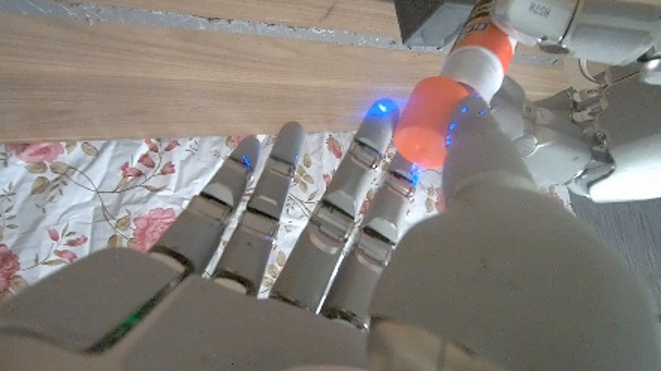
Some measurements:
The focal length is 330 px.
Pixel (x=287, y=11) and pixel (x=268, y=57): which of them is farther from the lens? It would be pixel (x=268, y=57).
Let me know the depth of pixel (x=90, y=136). Estimated at 45.8 centimetres.
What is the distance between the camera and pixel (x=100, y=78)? Maybe 35.0 centimetres.
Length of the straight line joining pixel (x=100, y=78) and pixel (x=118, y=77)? Best guess: 1.7 centimetres.
